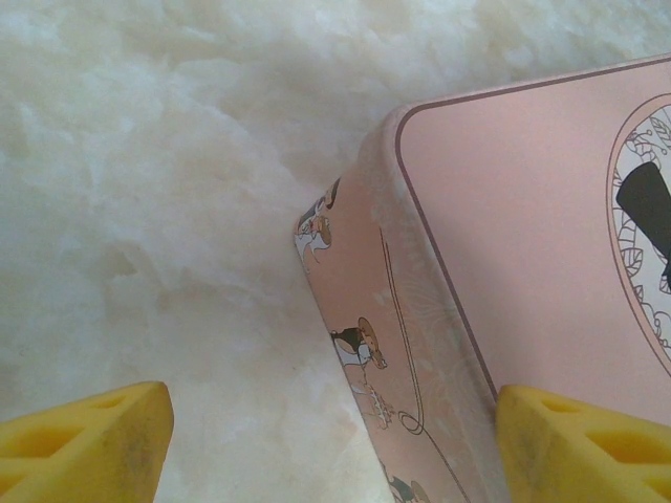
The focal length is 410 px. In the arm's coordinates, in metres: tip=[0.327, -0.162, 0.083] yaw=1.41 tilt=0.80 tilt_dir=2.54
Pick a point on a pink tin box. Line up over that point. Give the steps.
Pink tin box: pixel (488, 252)
Going straight down, the gripper lands at: (254, 386)
Error right in the image ≈ 0.037 m
Error up in the image ≈ 0.036 m
Image right, in the arm's axes = (cos(yaw), sin(yaw)) = (cos(1.41), sin(1.41)) = (0.160, 0.987)
Image up, in the arm's axes = (-sin(yaw), cos(yaw)) = (-0.987, 0.160)
Move = error right × image right + error up × image up = 0.037 × (0.160, 0.987) + 0.036 × (-0.987, 0.160) = (-0.030, 0.042) m
Target = tip + move = (0.327, -0.162) + (-0.030, 0.042) = (0.297, -0.120) m
Distance to move = √((-0.030)² + 0.042²) = 0.052 m
Lined up already (within 0.02 m)? 0.052 ≥ 0.02, so no
